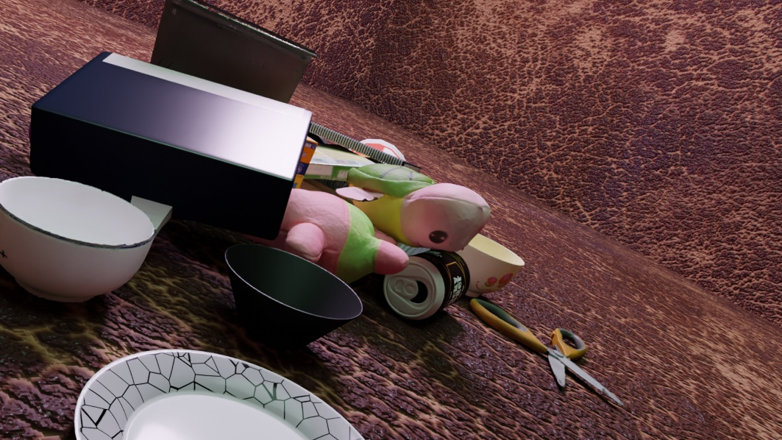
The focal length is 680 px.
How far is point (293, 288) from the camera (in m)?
0.543
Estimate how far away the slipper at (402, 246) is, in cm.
98.9
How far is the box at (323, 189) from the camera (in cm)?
91.2
